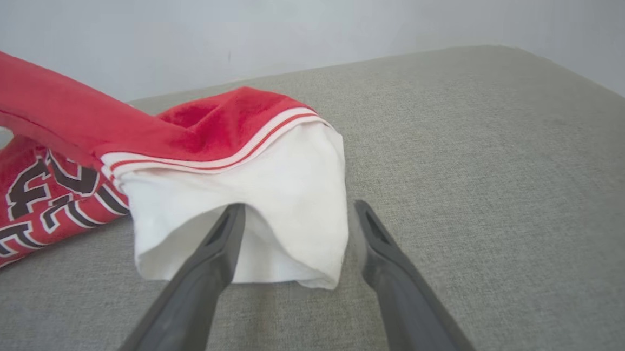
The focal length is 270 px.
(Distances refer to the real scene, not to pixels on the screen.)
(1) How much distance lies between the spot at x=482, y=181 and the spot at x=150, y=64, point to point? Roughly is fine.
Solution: 56 centimetres
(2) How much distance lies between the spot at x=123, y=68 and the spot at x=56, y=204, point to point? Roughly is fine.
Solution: 45 centimetres
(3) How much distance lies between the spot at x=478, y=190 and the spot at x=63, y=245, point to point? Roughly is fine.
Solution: 26 centimetres
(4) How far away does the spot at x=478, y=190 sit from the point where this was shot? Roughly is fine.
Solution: 16 centimetres
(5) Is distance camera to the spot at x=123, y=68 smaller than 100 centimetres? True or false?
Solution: True
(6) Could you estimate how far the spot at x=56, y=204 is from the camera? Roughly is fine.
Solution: 16 centimetres
